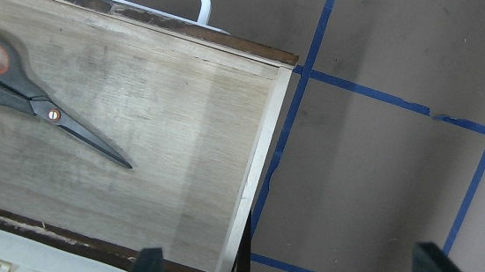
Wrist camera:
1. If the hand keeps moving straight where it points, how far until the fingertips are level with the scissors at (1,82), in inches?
8 in.
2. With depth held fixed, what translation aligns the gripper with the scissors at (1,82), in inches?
Left: 9 in, then up: 2 in.
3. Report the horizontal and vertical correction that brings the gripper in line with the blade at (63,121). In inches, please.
Left: 7 in, then up: 1 in.
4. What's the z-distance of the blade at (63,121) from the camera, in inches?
14 in.
